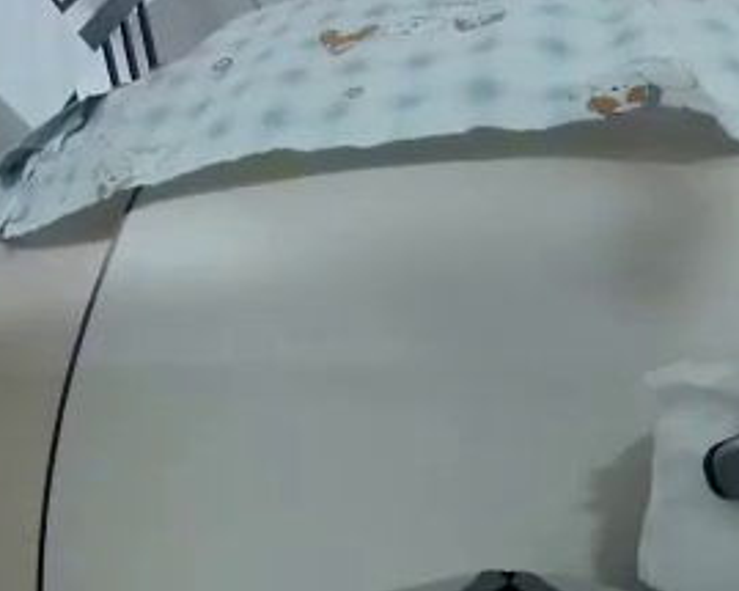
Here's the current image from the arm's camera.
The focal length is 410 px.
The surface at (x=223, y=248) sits 16.8 inches from the camera.
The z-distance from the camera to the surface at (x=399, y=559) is 9.1 inches.
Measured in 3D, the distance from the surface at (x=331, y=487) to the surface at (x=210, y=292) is 8.8 inches.
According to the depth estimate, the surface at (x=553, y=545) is 7.9 inches from the camera.
